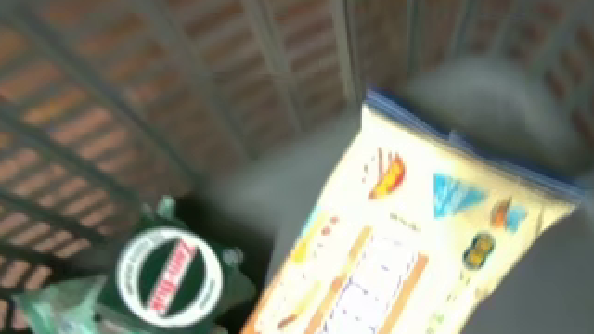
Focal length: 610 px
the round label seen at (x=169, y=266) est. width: 6 centimeters
